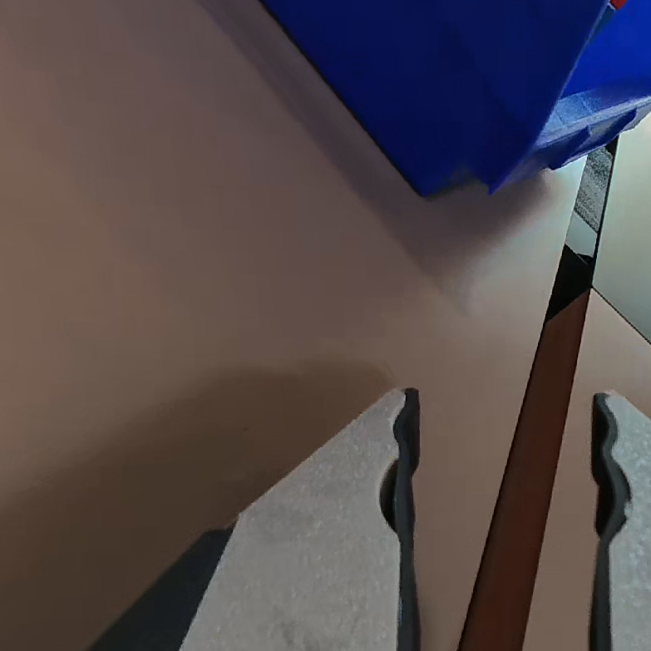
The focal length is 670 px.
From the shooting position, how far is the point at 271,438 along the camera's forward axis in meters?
0.172

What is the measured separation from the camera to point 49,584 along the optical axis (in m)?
0.131

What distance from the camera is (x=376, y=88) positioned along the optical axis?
0.865 ft

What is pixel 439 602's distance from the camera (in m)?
0.165

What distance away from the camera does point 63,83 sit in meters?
0.209

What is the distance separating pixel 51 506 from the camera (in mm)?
140

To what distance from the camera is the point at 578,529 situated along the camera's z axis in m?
0.206

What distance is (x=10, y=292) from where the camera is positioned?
0.165 metres
